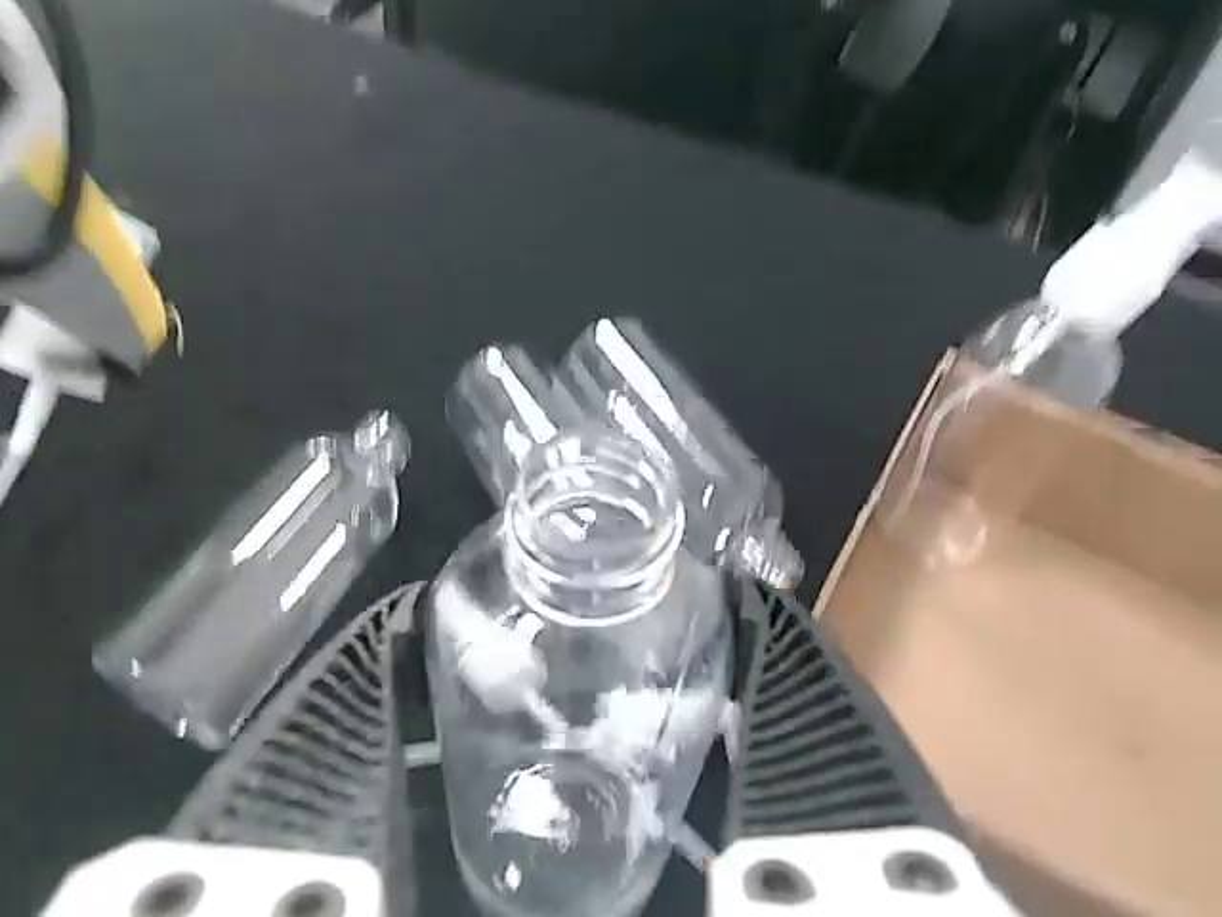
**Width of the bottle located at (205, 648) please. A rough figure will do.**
4 centimeters.

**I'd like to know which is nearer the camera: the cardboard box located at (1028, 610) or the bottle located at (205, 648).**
The bottle.

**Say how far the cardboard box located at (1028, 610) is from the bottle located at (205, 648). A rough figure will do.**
25 centimeters.

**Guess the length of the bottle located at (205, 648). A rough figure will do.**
11 centimeters.

